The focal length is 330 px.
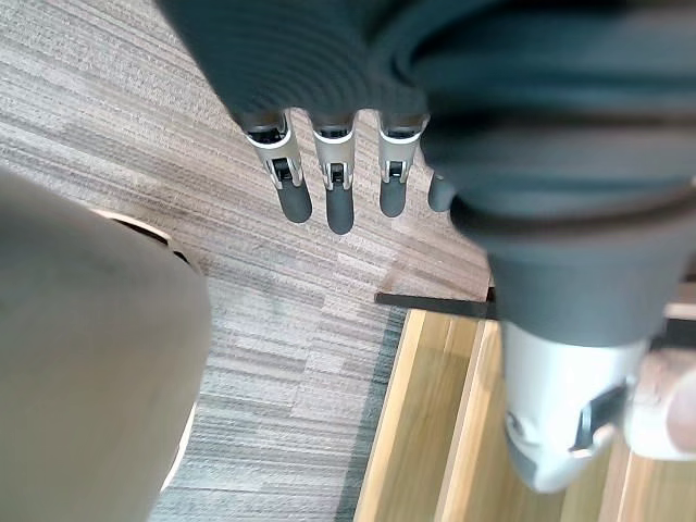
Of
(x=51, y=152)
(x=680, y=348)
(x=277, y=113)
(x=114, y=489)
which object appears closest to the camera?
(x=277, y=113)

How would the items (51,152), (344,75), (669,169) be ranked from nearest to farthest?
1. (669,169)
2. (344,75)
3. (51,152)

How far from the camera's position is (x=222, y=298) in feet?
1.726

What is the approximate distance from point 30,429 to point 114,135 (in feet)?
1.653

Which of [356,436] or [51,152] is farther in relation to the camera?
[356,436]

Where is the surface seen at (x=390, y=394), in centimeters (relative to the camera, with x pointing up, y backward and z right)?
(-20.7, -54.8, 5.1)

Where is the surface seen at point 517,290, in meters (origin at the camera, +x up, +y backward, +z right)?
(-0.004, -0.068, 0.033)

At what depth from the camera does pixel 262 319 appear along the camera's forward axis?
55.3 cm

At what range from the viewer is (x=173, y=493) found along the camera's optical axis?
1.622ft

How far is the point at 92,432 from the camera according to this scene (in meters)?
0.126

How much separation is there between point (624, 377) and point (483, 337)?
366mm

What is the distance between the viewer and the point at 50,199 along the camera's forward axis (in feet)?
0.477

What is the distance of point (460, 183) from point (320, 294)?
21.42 inches

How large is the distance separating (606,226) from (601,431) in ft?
0.165

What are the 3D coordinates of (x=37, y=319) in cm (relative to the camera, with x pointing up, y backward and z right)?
(-1.6, -10.8, -10.9)

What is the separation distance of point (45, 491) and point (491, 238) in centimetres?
15.5

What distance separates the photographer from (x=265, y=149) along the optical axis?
5.19 inches

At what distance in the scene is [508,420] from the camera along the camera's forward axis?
0.095m

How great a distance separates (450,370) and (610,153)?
22.22 inches

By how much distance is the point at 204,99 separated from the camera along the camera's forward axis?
20.25 inches

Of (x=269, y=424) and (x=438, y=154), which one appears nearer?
(x=438, y=154)

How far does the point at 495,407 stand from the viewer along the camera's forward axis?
0.387 metres
